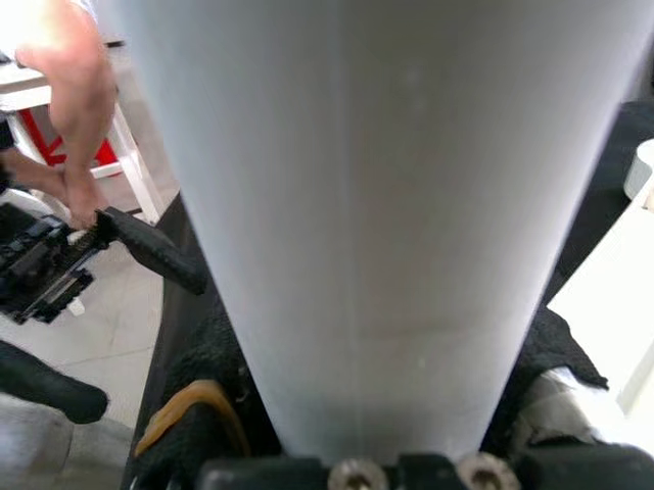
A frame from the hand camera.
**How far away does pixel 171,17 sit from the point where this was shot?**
4.0 centimeters

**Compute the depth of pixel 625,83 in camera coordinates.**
4.4 centimeters

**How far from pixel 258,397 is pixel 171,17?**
5.2 centimeters

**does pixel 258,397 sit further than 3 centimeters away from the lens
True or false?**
true

